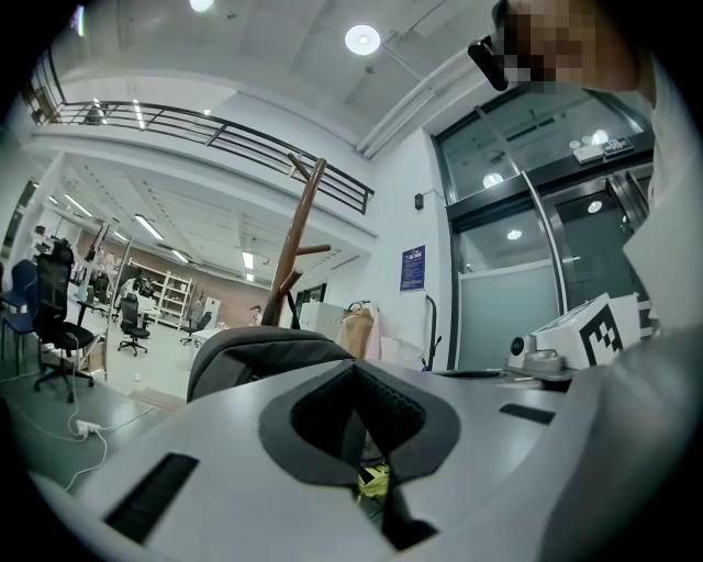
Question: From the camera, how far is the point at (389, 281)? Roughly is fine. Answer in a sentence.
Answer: I'd say 1.9 m.

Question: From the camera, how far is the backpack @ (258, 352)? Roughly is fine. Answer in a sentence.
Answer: I'd say 0.2 m.

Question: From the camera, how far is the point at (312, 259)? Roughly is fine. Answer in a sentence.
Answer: I'd say 3.9 m.

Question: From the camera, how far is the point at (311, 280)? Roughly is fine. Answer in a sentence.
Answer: I'd say 4.6 m.

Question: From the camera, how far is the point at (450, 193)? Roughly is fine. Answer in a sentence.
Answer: I'd say 1.9 m.

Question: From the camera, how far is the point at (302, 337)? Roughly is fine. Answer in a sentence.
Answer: I'd say 0.3 m.

